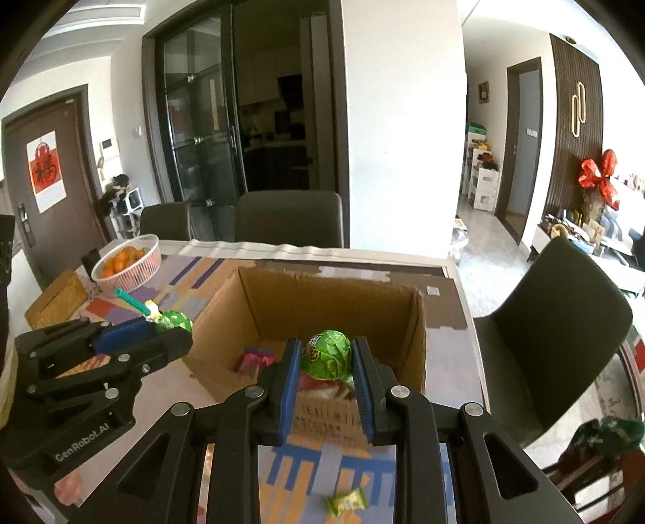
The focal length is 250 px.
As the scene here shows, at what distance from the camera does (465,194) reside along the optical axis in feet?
10.87

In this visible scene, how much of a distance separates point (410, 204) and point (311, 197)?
2.404ft

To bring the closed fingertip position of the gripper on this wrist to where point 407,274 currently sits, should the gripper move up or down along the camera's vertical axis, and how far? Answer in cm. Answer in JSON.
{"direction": "up", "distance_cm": 4.3}

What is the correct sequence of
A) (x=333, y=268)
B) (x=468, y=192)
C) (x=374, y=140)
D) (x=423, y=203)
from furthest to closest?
(x=468, y=192) > (x=423, y=203) > (x=374, y=140) > (x=333, y=268)

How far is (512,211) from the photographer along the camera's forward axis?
8.398 feet

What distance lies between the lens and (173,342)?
0.392 ft

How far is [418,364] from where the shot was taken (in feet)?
0.67

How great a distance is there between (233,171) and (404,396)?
1751 mm

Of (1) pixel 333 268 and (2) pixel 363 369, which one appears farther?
(1) pixel 333 268

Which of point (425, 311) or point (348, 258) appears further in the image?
point (348, 258)

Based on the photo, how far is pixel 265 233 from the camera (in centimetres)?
78.3

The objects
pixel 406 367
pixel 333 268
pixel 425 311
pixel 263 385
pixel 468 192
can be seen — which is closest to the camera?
pixel 263 385

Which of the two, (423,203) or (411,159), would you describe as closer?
(411,159)

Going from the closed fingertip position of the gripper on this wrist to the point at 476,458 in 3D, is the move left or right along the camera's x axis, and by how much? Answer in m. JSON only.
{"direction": "right", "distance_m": 0.039}

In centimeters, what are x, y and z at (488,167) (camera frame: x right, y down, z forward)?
(218.8, -147.8, 258.5)

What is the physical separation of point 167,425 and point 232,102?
1.71 meters

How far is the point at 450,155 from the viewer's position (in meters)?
1.03

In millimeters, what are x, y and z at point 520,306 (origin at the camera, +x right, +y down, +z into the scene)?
(555, 82, 547)

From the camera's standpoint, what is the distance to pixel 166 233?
82.2 cm

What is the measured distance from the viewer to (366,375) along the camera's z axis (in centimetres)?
8.4

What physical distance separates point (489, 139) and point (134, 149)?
427.3cm

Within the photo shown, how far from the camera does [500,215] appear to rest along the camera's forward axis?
272.6cm

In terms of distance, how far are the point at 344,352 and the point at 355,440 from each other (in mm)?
187

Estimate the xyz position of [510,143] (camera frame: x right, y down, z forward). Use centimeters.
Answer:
(233.5, -170.6, 215.9)

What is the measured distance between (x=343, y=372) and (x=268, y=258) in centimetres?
55.1

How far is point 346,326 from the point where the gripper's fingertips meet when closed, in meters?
0.20

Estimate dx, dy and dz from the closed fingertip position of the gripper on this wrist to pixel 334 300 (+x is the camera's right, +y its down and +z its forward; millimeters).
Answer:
(9, -9, 171)
